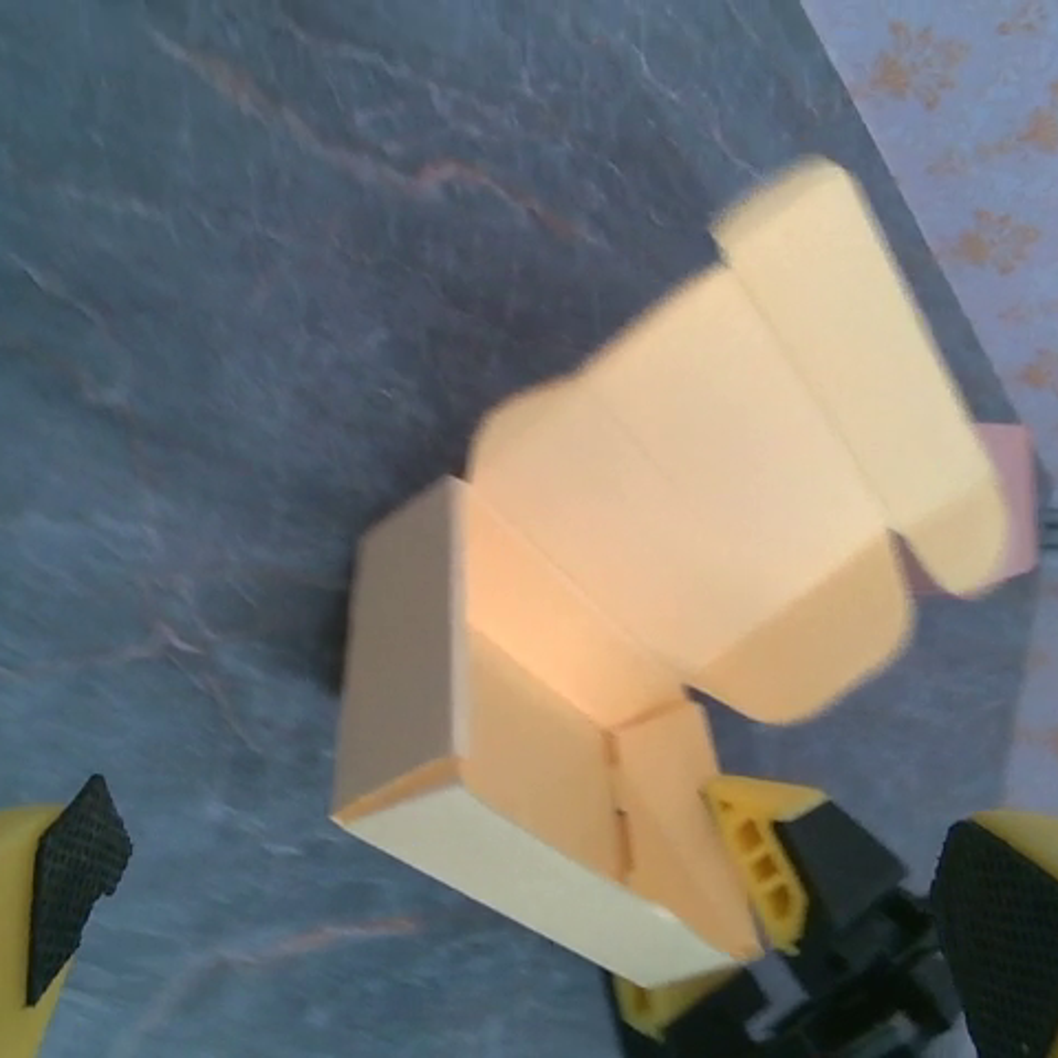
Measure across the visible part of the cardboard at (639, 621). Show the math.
Physical size ≈ 21.6 cm
Edge pixels: (469, 893), (879, 239)
Apparent size = √((879 − 469)² + (893 − 239)²) = 772 px
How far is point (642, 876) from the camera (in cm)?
25.8
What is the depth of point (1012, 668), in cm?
69.8
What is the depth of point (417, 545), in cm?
25.4
